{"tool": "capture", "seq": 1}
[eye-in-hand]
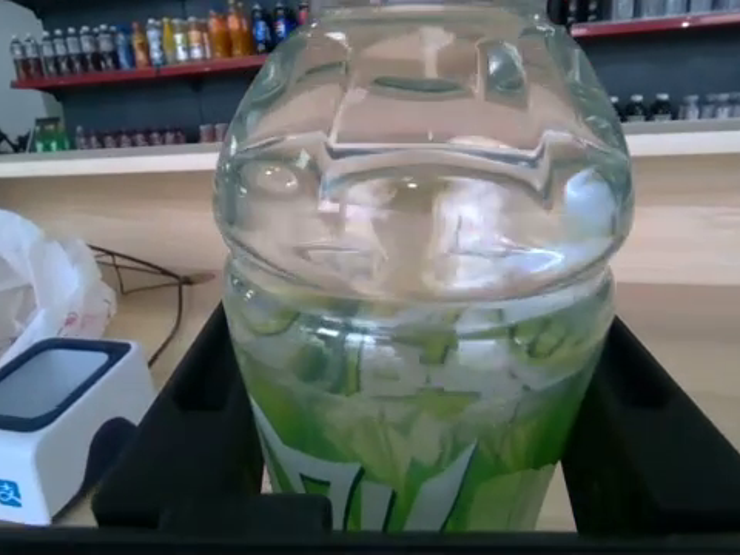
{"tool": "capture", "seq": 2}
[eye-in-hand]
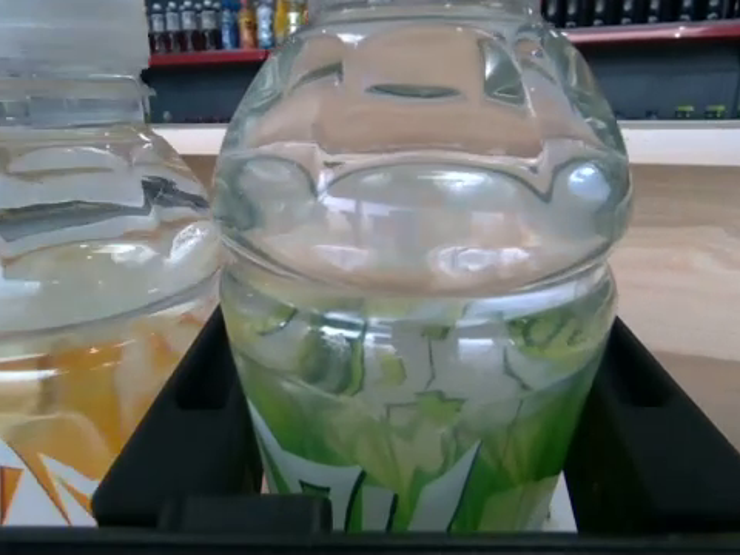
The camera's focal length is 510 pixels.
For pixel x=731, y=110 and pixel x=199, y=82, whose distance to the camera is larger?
pixel x=199, y=82
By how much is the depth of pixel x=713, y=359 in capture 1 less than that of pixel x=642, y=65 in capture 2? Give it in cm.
128 centimeters
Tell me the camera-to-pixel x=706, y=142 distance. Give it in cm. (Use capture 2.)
around 27 centimeters
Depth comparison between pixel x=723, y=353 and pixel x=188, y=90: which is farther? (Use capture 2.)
pixel x=188, y=90
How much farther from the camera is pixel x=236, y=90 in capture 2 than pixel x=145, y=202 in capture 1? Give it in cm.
132 centimeters
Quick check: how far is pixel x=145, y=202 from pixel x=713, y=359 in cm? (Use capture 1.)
around 71 centimeters
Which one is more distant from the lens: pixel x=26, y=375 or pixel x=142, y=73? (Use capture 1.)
pixel x=142, y=73
